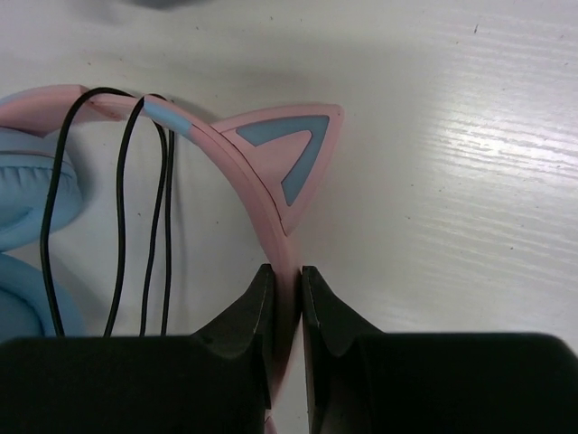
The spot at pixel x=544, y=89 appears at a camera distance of 131 mm.
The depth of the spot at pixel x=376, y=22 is 139 mm.
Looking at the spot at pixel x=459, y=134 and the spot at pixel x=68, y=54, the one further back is the spot at pixel x=68, y=54.
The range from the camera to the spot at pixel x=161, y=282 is 198 mm.
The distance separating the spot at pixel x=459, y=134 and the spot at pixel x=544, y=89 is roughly 32 mm.
